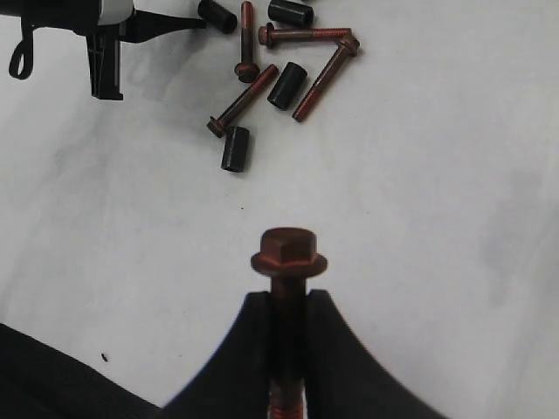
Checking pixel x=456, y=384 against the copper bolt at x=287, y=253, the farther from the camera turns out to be pixel x=456, y=384.
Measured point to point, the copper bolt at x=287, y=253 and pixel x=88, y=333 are 0.330 m apart.
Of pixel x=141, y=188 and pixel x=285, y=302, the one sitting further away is pixel x=141, y=188.
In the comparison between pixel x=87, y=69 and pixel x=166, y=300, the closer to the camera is pixel x=166, y=300.
